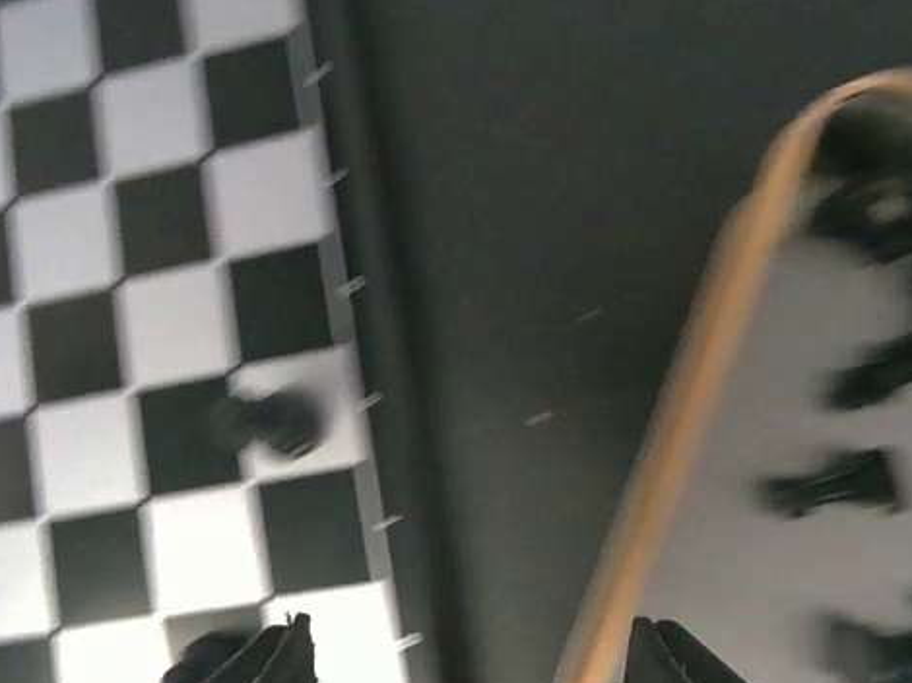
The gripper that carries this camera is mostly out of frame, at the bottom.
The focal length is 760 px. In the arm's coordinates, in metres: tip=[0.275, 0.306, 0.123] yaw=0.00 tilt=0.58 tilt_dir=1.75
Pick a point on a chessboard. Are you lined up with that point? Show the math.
Chessboard: at (94, 247)
Going straight down, the gripper lands at: (519, 569)
Gap right in the image ≈ -0.121 m
Gap up in the image ≈ 0.092 m
Image right, in the arm's axes = (cos(yaw), sin(yaw)) = (cos(0.00), sin(0.00)) = (1.000, 0.000)
Image up, in the arm's axes = (-sin(yaw), cos(yaw)) = (0.000, 1.000)
Move = gap right × image right + gap up × image up = -0.121 × (1.000, 0.000) + 0.092 × (0.000, 1.000) = (-0.121, 0.092) m
New position = tip + move = (0.275, 0.306) + (-0.121, 0.092) = (0.154, 0.398) m
Length of the move = √((-0.121)² + 0.092²) = 0.152 m
Lined up (within 0.02 m)? 0.152 ≥ 0.02, so no
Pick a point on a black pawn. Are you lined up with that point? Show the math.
Black pawn: at (860, 476)
Going straight down, the gripper lands at: (519, 569)
Gap right in the image ≈ 0.085 m
Gap up in the image ≈ 0.024 m
Image right, in the arm's axes = (cos(yaw), sin(yaw)) = (cos(0.00), sin(0.00)) = (1.000, 0.000)
Image up, in the arm's axes = (-sin(yaw), cos(yaw)) = (0.000, 1.000)
Move = gap right × image right + gap up × image up = 0.085 × (1.000, 0.000) + 0.024 × (0.000, 1.000) = (0.085, 0.024) m
New position = tip + move = (0.275, 0.306) + (0.085, 0.024) = (0.360, 0.330) m
Length of the move = √(0.085² + 0.024²) = 0.088 m
Lined up (within 0.02 m)? 0.088 ≥ 0.02, so no
